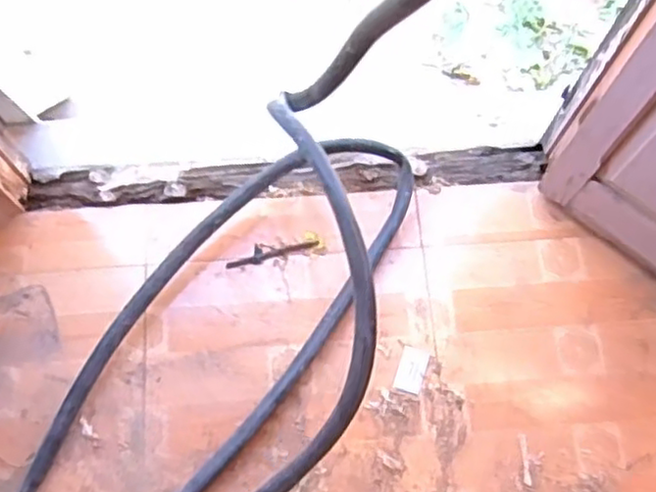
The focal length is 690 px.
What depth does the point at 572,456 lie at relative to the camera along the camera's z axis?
52.70 inches

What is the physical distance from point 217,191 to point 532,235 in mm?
702

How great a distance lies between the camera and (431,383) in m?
1.380

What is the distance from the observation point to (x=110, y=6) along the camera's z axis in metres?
1.996

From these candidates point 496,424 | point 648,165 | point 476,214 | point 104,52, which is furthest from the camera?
point 104,52

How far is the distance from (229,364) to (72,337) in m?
0.330

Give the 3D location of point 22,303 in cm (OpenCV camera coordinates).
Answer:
(-63.6, 11.9, 143.0)

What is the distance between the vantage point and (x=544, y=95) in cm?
177.5

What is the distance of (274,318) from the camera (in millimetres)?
1419

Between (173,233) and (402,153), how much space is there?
20.57 inches

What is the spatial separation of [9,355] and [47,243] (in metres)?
0.253

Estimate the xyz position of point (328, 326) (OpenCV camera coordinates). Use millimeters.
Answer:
(2, 164, 1396)

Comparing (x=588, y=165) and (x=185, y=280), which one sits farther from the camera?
(x=185, y=280)

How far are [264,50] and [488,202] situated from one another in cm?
82.4

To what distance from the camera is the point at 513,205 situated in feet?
4.997

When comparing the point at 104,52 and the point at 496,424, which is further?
the point at 104,52

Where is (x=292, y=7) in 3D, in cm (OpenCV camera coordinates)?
(-10.3, -69.8, 201.4)

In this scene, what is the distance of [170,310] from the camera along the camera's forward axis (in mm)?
1435

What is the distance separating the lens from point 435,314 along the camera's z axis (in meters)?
1.424

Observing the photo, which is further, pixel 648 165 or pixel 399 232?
pixel 399 232

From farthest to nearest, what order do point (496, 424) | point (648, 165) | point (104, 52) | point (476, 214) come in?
point (104, 52) → point (476, 214) → point (496, 424) → point (648, 165)

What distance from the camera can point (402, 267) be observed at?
146.7 centimetres

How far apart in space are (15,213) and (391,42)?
1.084m
